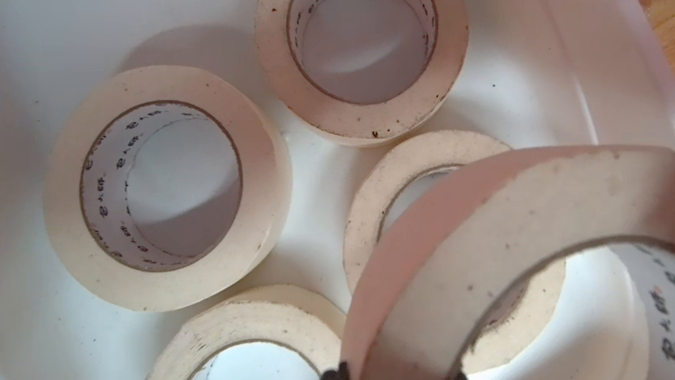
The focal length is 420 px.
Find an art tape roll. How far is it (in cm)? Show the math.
Position in the image: (140, 277)
Edge pixels: (75, 277), (251, 101)
Apparent span = sqrt((251 - 75)**2 + (277 - 101)**2) = 249 px
True span ~ 11.6 cm
Depth = focal length * true span / apparent span = 420 * 11.6 / 249 = 19.6 cm
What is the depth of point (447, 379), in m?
0.072
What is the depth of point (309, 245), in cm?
24.1
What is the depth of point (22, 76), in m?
0.244
